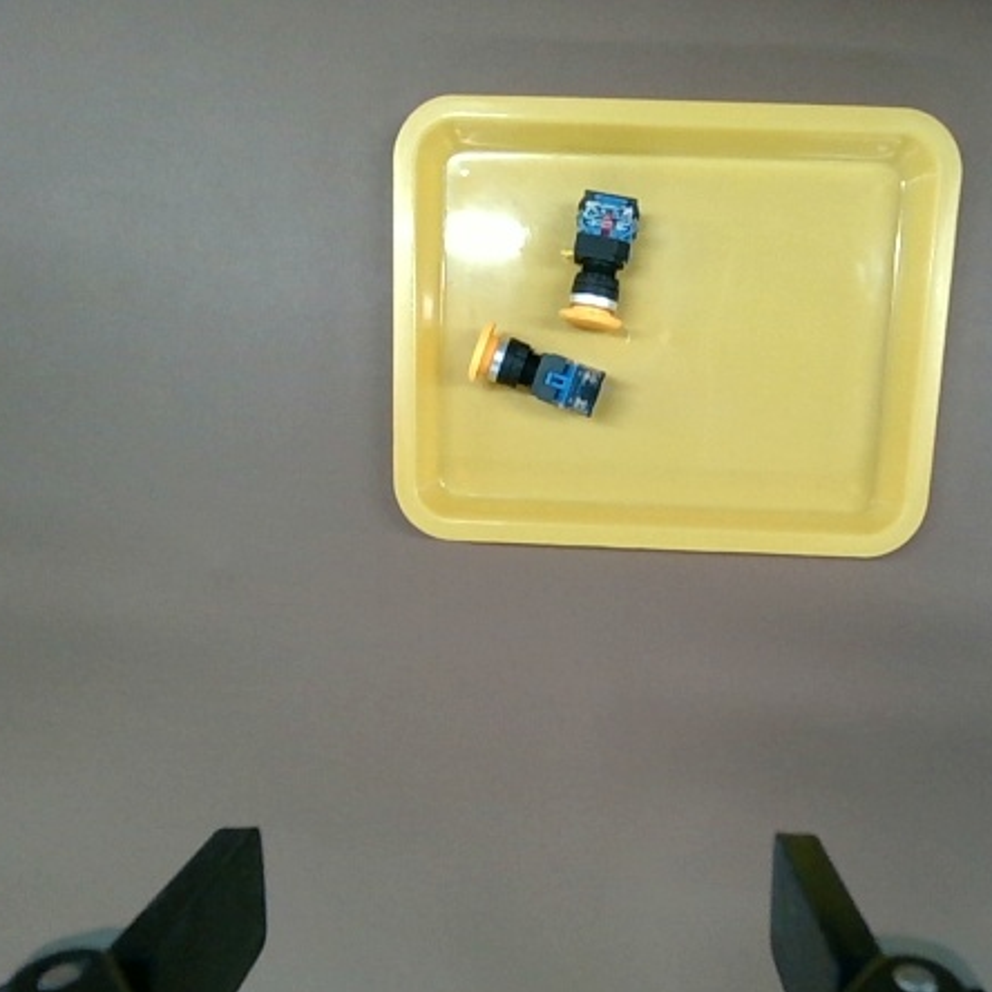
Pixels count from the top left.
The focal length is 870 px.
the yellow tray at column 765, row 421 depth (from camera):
21.8 in
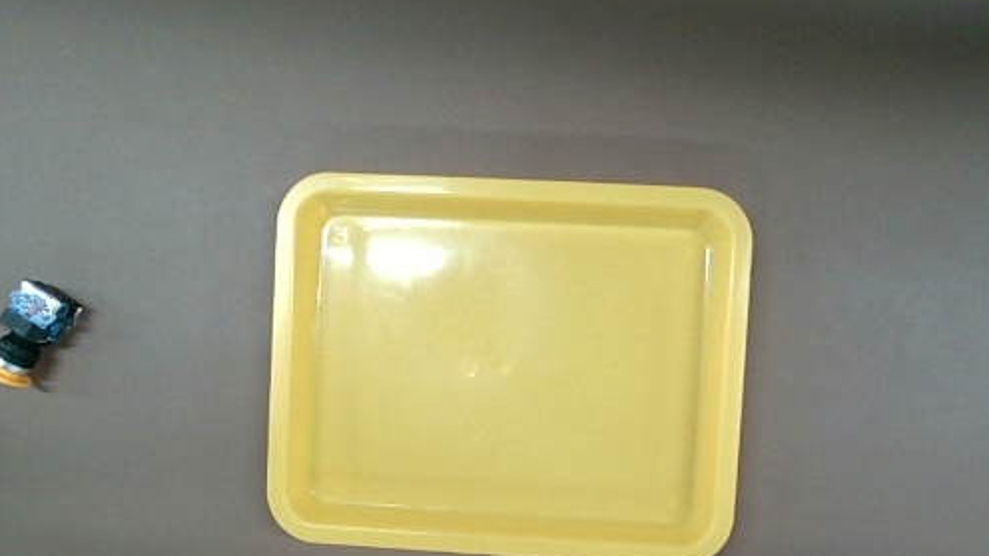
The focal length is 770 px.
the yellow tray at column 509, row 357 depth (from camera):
22.4 in
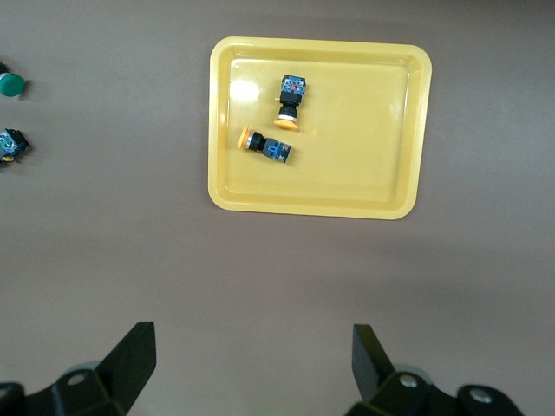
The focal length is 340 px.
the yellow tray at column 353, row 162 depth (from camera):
21.7 in
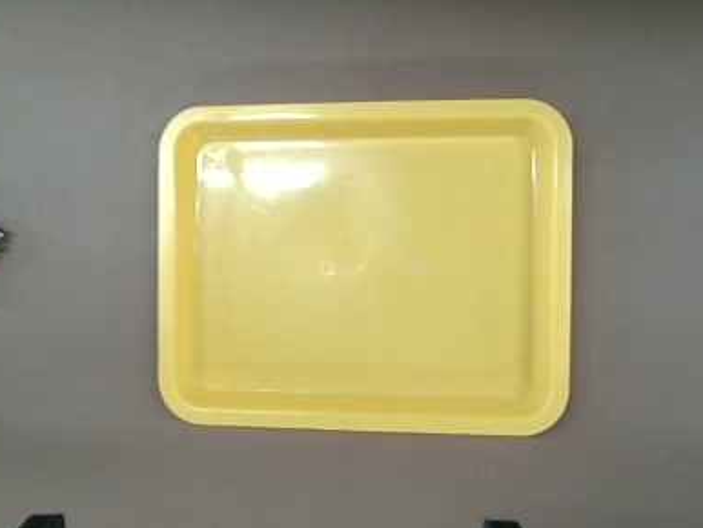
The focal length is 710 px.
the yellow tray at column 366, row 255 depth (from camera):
23.4 in
